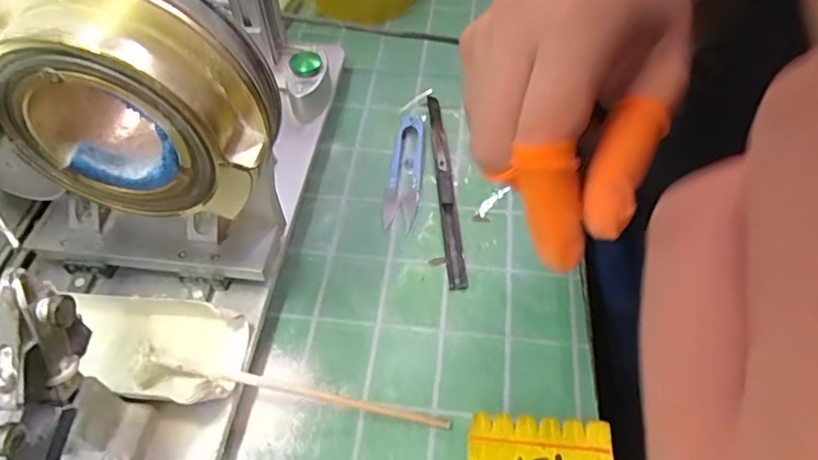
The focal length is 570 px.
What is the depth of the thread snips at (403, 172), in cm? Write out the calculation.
Edges: (409, 114), (388, 229)
True span parallel to the image plane ≈ 8.5 cm
Span in the image = √((409 − 388)² + (229 − 114)²) = 117 px
Distance = focal length × true span ÷ span in the image = 570 × 8.5 ÷ 117 = 41.4 cm
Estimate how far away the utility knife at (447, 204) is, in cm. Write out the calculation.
Edges: (431, 96), (458, 290)
True span parallel to the image plane ≈ 13.9 cm
Span in the image = √((458 − 431)² + (290 − 96)²) = 196 px
Distance = focal length × true span ÷ span in the image = 570 × 13.9 ÷ 196 = 40.4 cm
